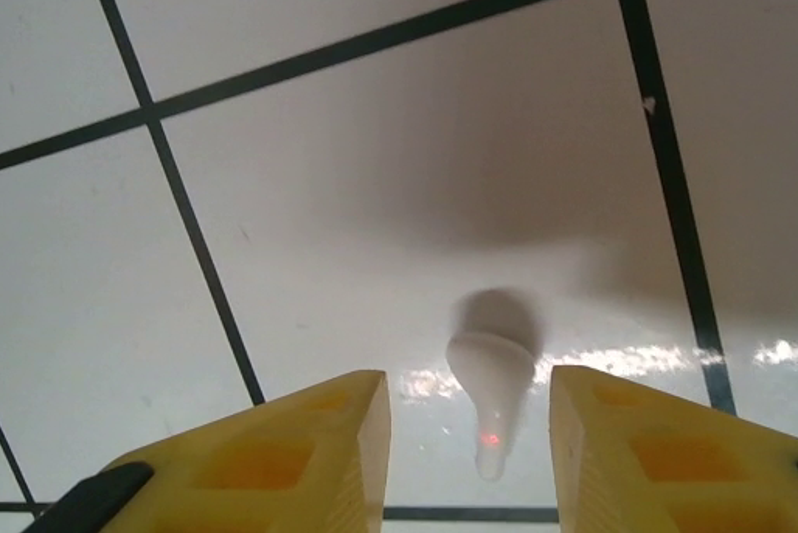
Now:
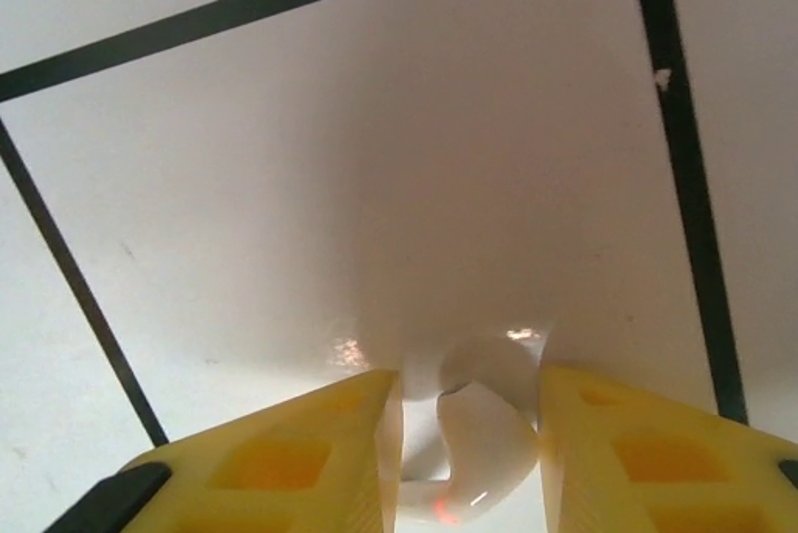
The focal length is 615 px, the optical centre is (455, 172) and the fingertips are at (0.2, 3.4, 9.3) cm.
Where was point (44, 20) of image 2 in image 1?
[198, 61]
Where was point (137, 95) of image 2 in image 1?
[258, 116]
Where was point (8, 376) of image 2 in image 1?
[145, 336]
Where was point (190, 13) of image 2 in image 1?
[292, 58]
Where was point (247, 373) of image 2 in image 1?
[328, 335]
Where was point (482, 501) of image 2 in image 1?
[509, 431]
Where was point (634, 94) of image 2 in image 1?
[627, 115]
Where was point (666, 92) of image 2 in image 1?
[652, 114]
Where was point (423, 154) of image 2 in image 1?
[462, 160]
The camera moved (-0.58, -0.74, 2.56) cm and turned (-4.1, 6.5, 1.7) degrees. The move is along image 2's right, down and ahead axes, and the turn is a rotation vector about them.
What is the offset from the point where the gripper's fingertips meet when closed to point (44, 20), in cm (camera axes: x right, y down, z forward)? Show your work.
Match in image 1: (198, 61)
Lens distortion: small
With the camera's turn undone = (198, 61) rotated by (4.1, -6.5, -1.7) degrees = (102, 16)
Parallax in x = 102 - 44 = 58 px
Pixels from centre = 102 - 455 = -353 px
Depth = (focal length * move right - pixels from centre * move ahead) / parallax = (615 * (-0.58) - (-353) * 2.56) / 58 = (-356.7 - (-903.68)) / 58 = 546.98 / 58 = 9.4 cm
Right of the camera = (x - centre x) * depth / focal length = (44 - 455) * 9.4 / 615 = -6.3 cm
Down from the camera = (y - centre y) * depth / focal length = (20 - 172) * 9.4 / 615 = -2.3 cm
From the fingertips = (right, down, depth) - fingertips = (-6.3, -2.3, 9.4) - (0.2, 3.4, 9.3) = (-6.5, -5.7, 0.1) cm
Is that point where the fingertips would close? no
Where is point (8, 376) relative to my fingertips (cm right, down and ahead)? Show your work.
Match in image 1: (145, 336)
Lens distortion: small
With the camera's turn undone = (145, 336) rotated by (4.1, -6.5, -1.7) degrees = (63, 309)
Parallax in y = 309 - 376 = -67 px
Pixels from centre = 309 - 172 = 137 px
Depth = (focal length * move down - pixels from centre * move ahead) / parallax = (615 * (-0.74) - 137 * 2.56) / (-67) = (-455.1 - 350.72) / (-67) = -805.82 / (-67) = 12.0 cm
Right of the camera = (x - centre x) * depth / focal length = (8 - 455) * 12.0 / 615 = -8.7 cm
Down from the camera = (y - centre y) * depth / focal length = (376 - 172) * 12.0 / 615 = 4.0 cm
From the fingertips = (right, down, depth) - fingertips = (-8.7, 4.0, 12.0) - (0.2, 3.4, 9.3) = (-8.9, 0.6, 2.7) cm
Is that point where the fingertips would close? no
